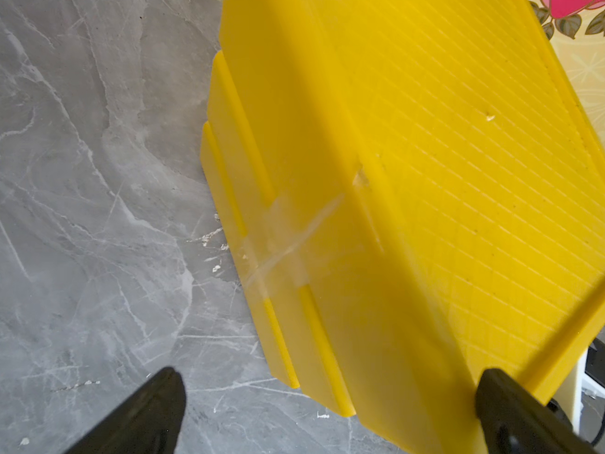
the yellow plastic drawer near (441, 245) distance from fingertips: 2.4 inches.
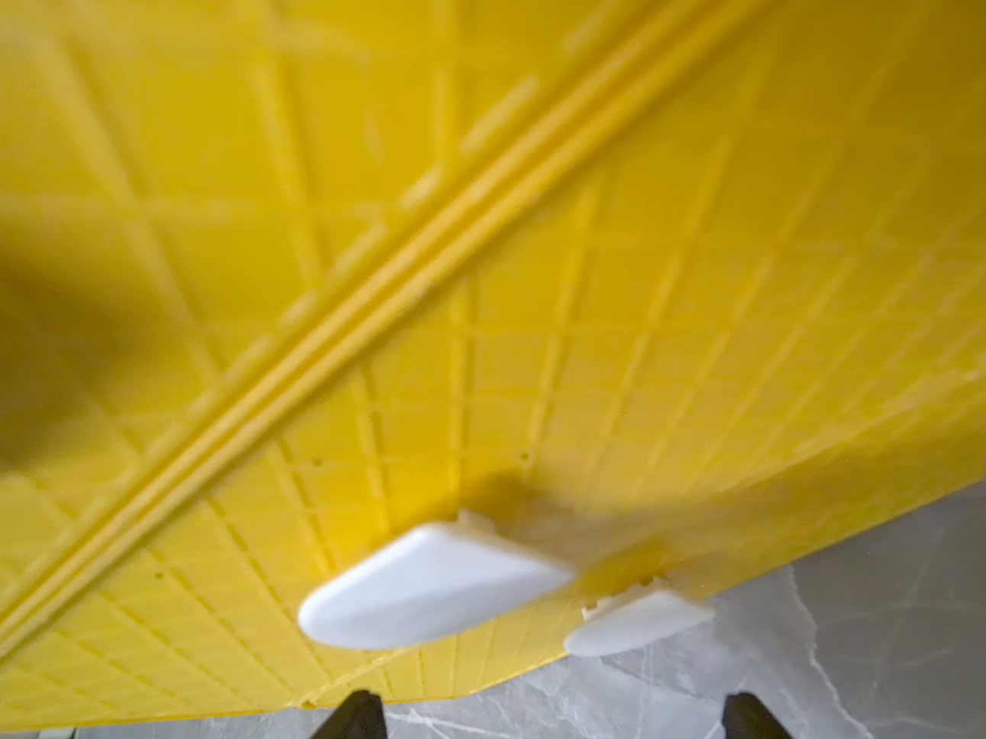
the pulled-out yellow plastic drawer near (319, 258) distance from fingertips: 3.3 inches.
